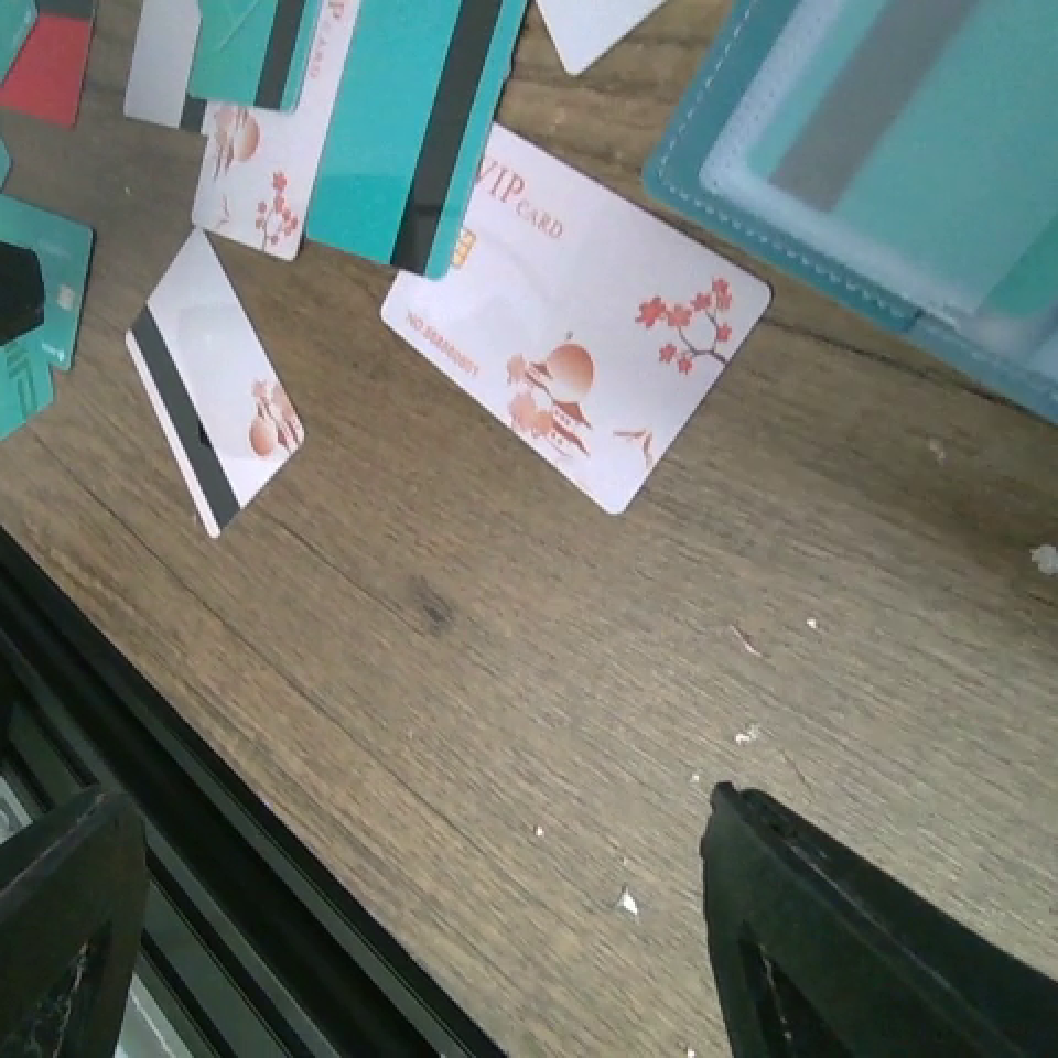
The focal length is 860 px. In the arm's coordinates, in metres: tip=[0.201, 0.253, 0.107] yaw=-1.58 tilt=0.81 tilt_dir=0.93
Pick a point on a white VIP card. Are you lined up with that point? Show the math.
White VIP card: at (578, 318)
Going straight down, the gripper lands at: (738, 707)
Offset right in the picture: about -0.034 m
Offset up in the picture: about 0.081 m
Picture right, in the arm's axes = (cos(yaw), sin(yaw)) = (cos(-1.58), sin(-1.58)) = (-0.009, -1.000)
Picture up, in the arm's axes = (-sin(yaw), cos(yaw)) = (1.000, -0.009)
Move = offset right * picture right + offset up * picture up = -0.034 * (-0.009, -1.000) + 0.081 * (1.000, -0.009) = (0.081, 0.033) m
Goal = tip + move = (0.201, 0.253) + (0.081, 0.033) = (0.282, 0.286) m
Length of the move = sqrt(0.081^2 + 0.033^2) = 0.087 m
Lined up (within 0.02 m)? 0.087 >= 0.02, so no
